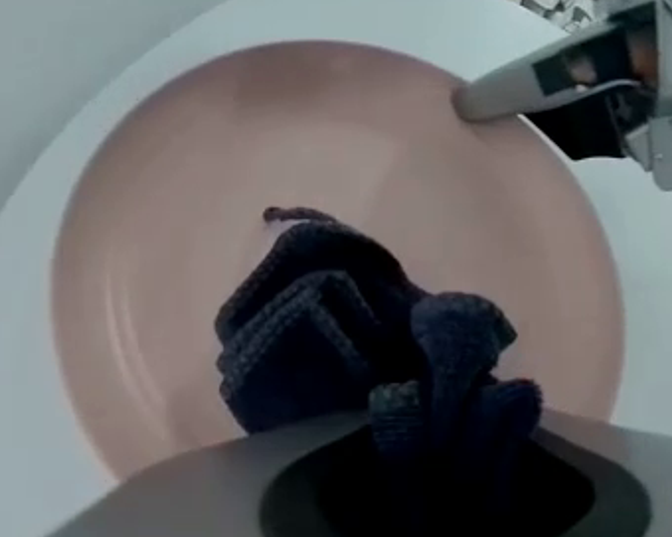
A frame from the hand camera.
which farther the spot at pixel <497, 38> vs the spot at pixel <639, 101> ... The spot at pixel <497, 38>
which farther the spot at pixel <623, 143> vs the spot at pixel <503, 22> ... The spot at pixel <503, 22>
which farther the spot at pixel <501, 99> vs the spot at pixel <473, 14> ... The spot at pixel <473, 14>
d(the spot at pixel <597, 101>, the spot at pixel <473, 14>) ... 37 cm
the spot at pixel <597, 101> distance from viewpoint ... 11 cm
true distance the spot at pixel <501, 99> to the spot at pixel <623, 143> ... 8 cm
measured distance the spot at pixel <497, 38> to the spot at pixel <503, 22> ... 10 cm
